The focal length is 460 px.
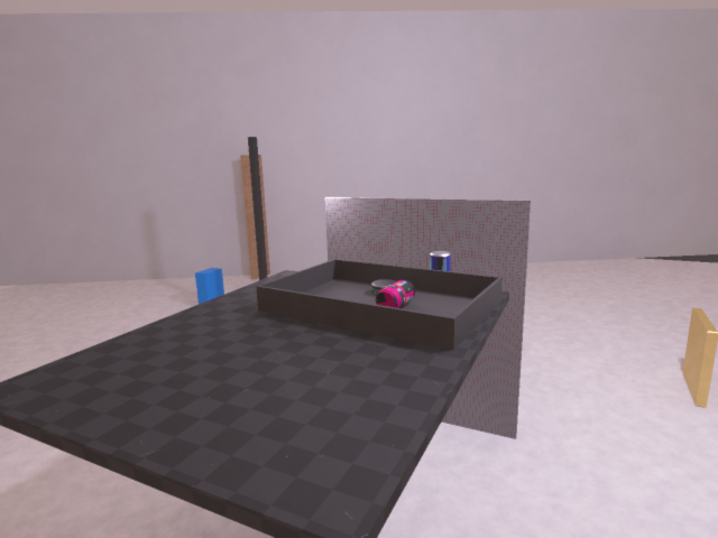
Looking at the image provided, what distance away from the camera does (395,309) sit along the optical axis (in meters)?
1.101

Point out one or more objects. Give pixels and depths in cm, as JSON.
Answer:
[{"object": "jar", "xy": [396, 295], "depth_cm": 126.6}]

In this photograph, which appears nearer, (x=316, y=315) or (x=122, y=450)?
(x=122, y=450)

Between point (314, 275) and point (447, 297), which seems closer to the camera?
point (447, 297)

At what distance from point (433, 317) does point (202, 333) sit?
1.941ft

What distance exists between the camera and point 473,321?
3.786 feet

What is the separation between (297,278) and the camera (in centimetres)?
148.1

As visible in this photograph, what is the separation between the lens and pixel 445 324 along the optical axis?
103.9cm

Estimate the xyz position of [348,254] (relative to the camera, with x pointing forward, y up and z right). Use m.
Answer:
(2.097, 0.064, -0.049)

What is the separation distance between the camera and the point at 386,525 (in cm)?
150.9

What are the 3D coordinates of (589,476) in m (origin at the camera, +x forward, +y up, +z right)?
(1.706, -0.771, 0.854)

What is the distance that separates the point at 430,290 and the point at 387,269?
164mm

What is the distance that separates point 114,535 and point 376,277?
3.937 ft

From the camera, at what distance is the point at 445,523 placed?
150.7 centimetres

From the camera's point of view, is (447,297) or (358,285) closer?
(447,297)

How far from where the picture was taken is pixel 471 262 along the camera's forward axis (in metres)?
1.853

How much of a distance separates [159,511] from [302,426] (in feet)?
3.861

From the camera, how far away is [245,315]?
4.309 ft
